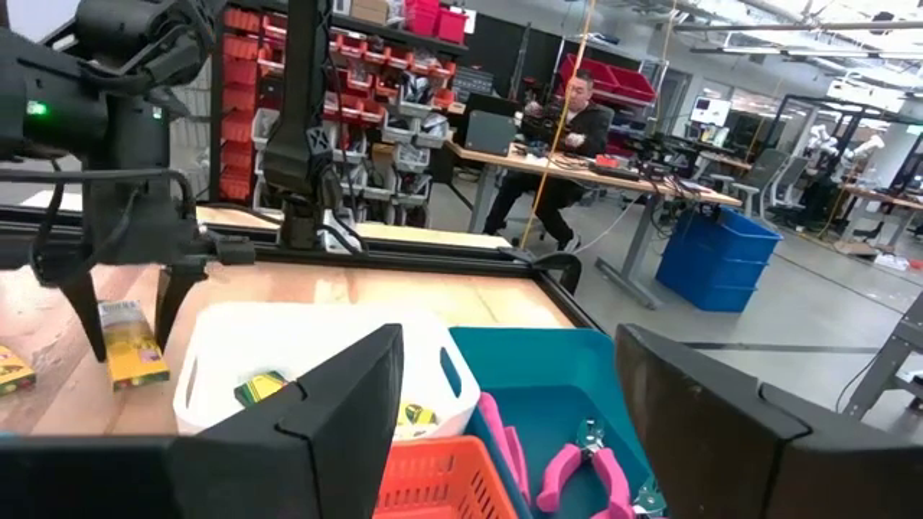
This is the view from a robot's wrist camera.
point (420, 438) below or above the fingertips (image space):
below
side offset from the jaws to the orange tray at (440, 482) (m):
0.026 to the left
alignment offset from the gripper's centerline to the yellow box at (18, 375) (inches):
13.6 to the left / 5.8 down
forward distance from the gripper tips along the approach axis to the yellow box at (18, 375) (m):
0.199
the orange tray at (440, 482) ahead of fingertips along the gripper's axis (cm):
15.4
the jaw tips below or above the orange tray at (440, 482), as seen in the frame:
above
